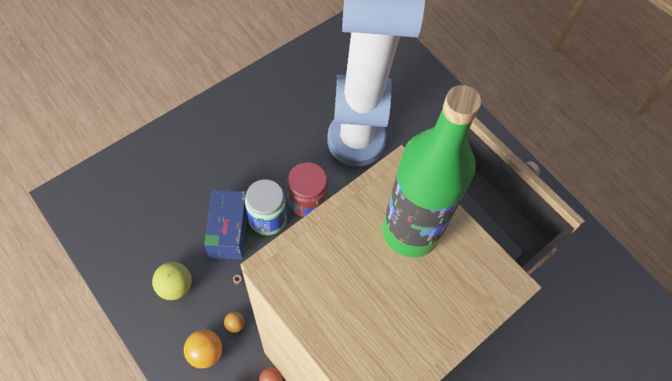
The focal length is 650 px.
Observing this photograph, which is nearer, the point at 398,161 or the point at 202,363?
the point at 398,161

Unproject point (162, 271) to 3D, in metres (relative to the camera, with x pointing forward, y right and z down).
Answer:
(1.238, -0.333, 0.155)

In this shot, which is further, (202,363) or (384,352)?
(202,363)

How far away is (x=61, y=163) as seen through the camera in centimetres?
214.3

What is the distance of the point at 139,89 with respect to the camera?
89.77 inches

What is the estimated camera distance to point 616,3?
2.548 meters

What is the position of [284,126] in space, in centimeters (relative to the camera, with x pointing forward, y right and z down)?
(146.4, -11.7, -14.4)

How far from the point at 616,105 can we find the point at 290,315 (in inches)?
76.75

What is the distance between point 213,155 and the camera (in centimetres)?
142.5

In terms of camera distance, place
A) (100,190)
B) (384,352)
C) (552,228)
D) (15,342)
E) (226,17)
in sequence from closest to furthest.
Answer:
(384,352) < (552,228) < (100,190) < (15,342) < (226,17)

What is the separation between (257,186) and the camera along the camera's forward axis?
1271 mm

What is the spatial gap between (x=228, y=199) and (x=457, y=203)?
700 mm

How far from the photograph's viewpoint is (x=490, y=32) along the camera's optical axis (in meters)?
2.457

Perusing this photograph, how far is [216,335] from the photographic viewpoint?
1218 millimetres

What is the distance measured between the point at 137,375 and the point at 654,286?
1.380 m

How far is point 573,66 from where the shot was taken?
2407 mm

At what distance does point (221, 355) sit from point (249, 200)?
11.84 inches
